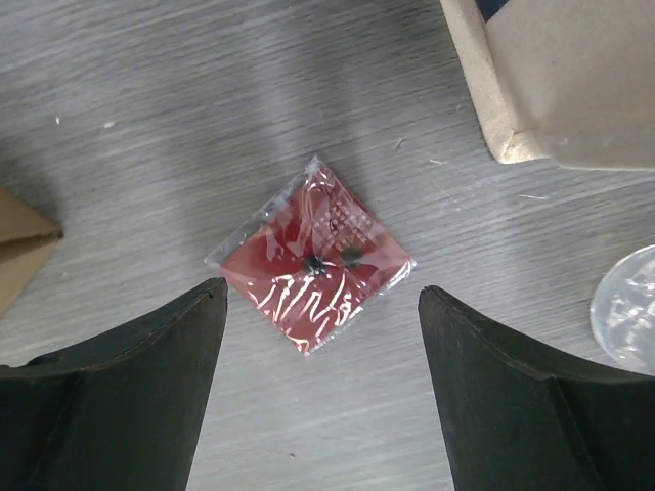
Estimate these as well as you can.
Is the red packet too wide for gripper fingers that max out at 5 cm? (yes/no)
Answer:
yes
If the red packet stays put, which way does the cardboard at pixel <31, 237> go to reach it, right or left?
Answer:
right
